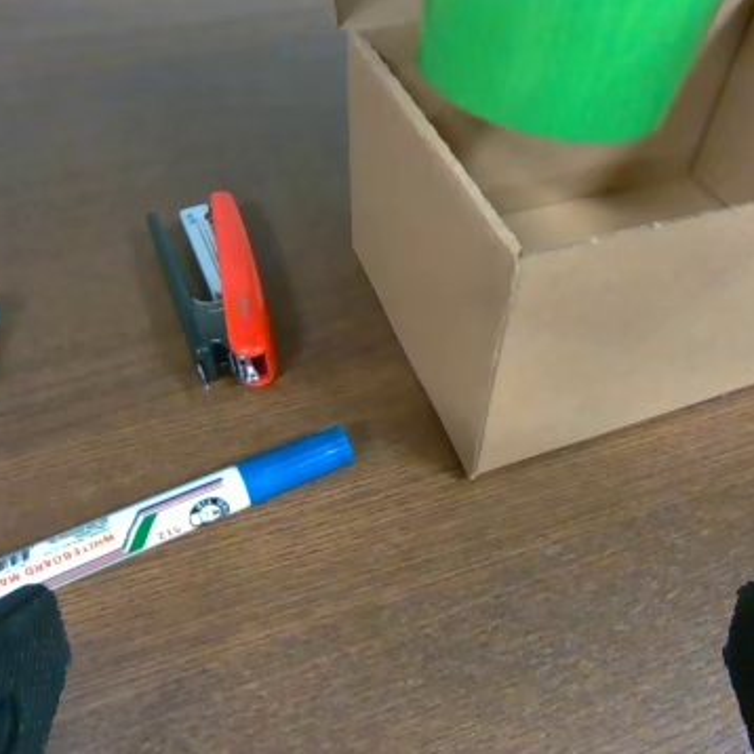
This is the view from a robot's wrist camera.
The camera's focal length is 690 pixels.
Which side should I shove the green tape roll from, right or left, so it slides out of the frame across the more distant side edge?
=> right
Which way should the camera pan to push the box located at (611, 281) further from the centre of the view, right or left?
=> left
